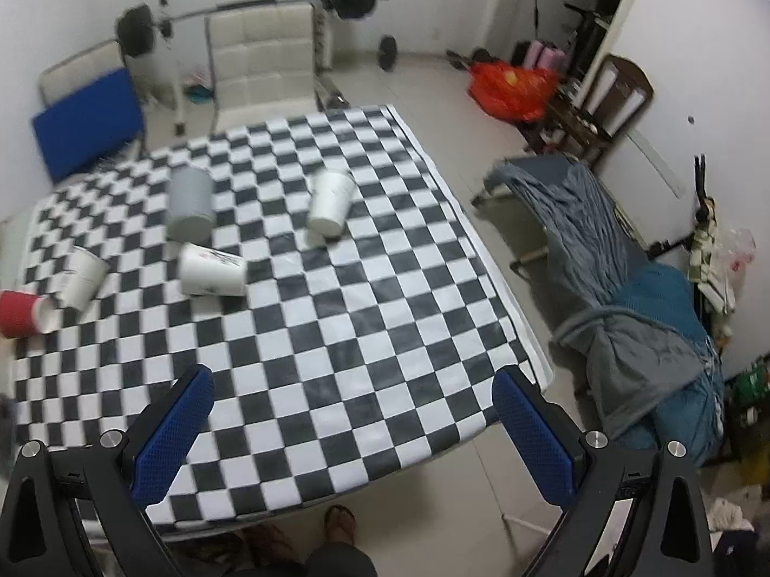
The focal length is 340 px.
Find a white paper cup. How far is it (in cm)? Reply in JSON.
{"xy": [206, 271], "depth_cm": 41.6}
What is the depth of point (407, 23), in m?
2.10
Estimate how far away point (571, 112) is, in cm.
157.6
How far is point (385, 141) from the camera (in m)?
0.68
